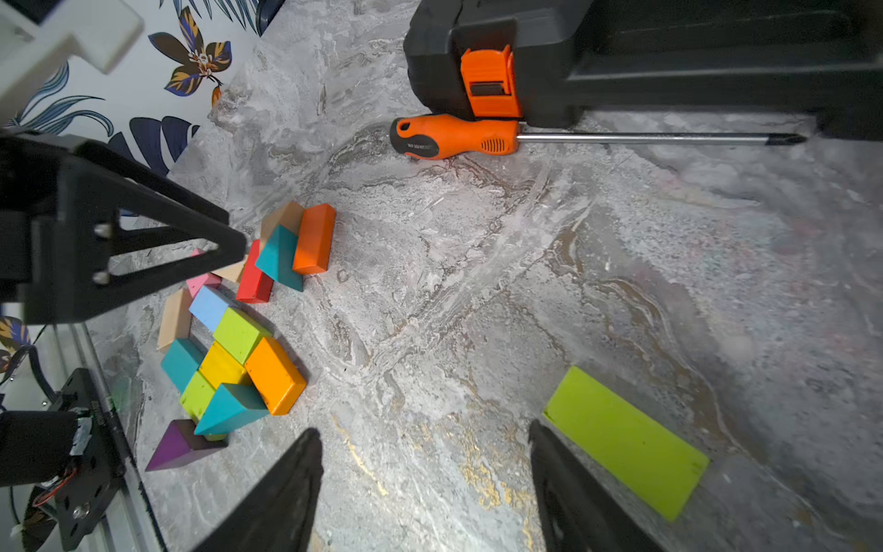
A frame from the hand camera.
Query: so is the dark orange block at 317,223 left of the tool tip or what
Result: yes
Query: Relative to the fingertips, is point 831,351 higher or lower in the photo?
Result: higher
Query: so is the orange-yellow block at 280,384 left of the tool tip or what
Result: yes
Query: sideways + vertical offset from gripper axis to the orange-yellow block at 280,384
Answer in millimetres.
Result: left 115 millimetres / down 92 millimetres
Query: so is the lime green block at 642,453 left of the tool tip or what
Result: no
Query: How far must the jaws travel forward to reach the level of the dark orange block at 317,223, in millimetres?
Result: roughly 211 millimetres
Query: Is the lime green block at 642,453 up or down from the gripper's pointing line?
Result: down
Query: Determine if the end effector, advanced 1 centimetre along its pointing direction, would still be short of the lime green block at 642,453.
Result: yes
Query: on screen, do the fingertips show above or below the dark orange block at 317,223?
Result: below
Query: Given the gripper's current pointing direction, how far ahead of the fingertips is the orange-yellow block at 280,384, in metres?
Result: roughly 0.113 metres
